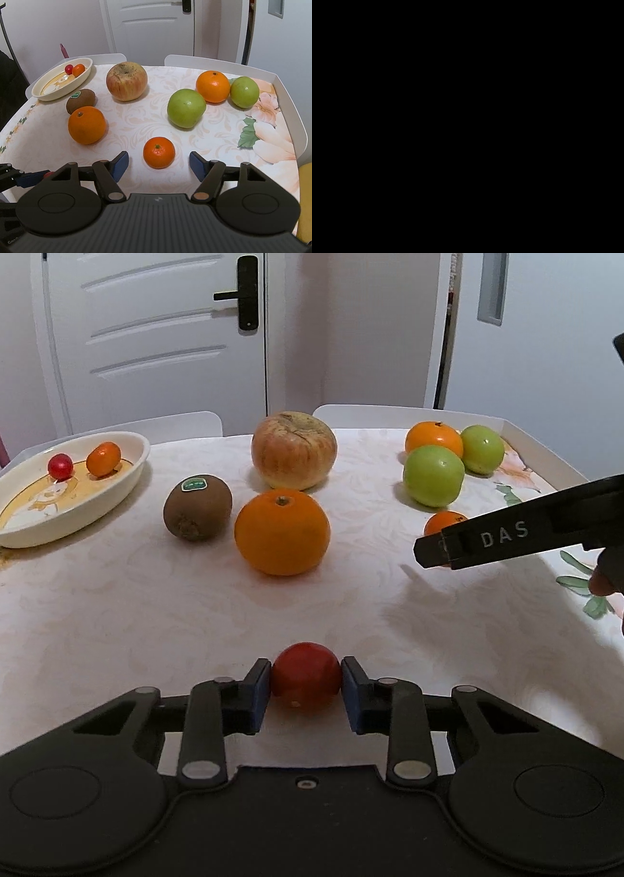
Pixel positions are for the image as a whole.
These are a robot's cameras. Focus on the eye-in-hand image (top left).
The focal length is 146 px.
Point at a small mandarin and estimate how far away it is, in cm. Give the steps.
Position in the image: (159, 152)
Edge pixels: (143, 152), (175, 152)
Apparent size = 175 − 143 = 32 px
Real size ≈ 3.4 cm
Distance = focal length × real size / apparent size = 146 × 3.4 / 32 = 15.5 cm
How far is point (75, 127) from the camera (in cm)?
17.4
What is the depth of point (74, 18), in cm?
76.1
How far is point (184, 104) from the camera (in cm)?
17.8
